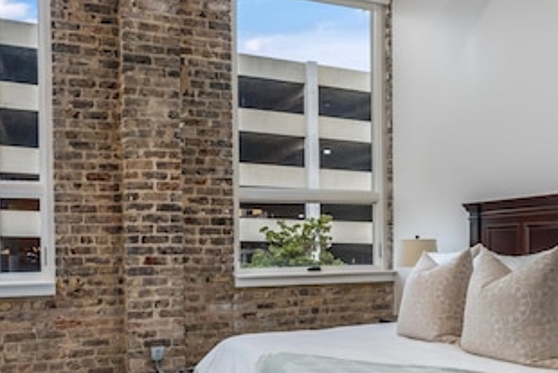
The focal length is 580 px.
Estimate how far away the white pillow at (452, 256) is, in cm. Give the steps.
Opposite edges: (426, 257), (481, 248)
Actual span ~ 33.8 cm
Span in the image = sqrt((481 - 426)**2 + (257 - 248)**2) = 56 px
Depth = focal length * actual span / span in the image = 580 * 33.8 / 56 = 350.1 cm
